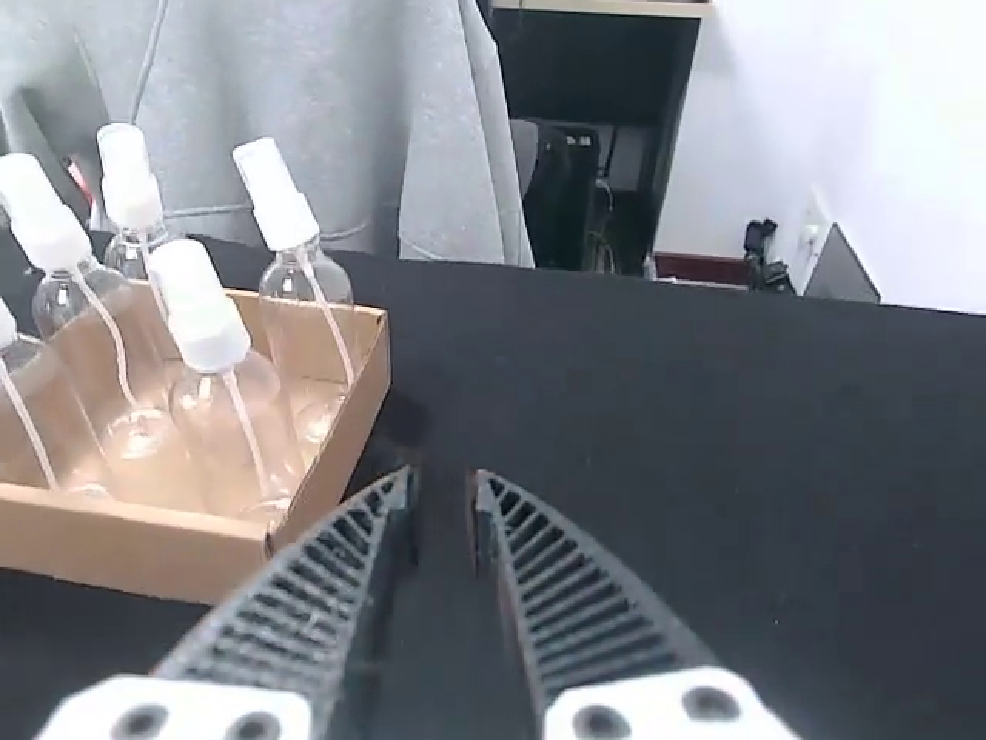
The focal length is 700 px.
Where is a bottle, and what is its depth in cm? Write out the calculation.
Location: (305, 292)
Edge pixels: (260, 302), (349, 286)
Size in the image = sqrt((349 - 260)^2 + (302 - 286)^2) = 90 px
Physical size ≈ 4.0 cm
Distance = focal length * physical size / size in the image = 700 * 4.0 / 90 = 31.1 cm
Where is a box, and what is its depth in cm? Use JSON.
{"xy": [134, 548], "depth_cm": 26.8}
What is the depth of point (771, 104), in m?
1.126
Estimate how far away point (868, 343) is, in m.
0.410
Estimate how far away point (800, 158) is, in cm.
107.2
